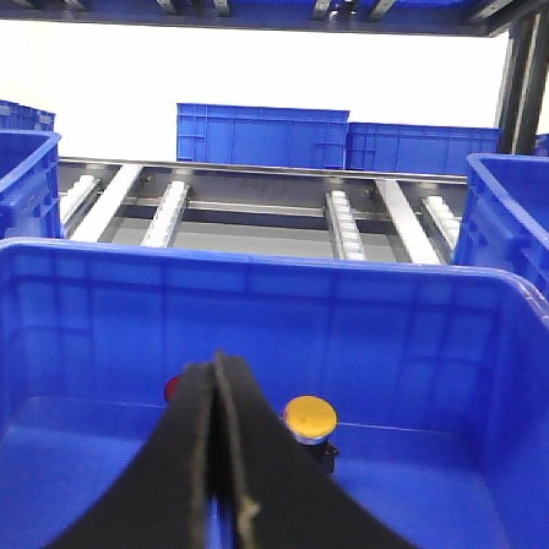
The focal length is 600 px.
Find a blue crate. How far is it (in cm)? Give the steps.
Location: (278, 137)
Edges: (178, 132), (344, 140)
Size in the image = sqrt((344 - 178)**2 + (140 - 132)**2) = 166 px
Actual size ~ 38.1 cm
Depth = focal length * actual size / size in the image = 600 * 38.1 / 166 = 137.7 cm
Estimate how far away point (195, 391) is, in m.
0.099
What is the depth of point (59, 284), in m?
0.498
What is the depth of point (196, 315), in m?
0.495
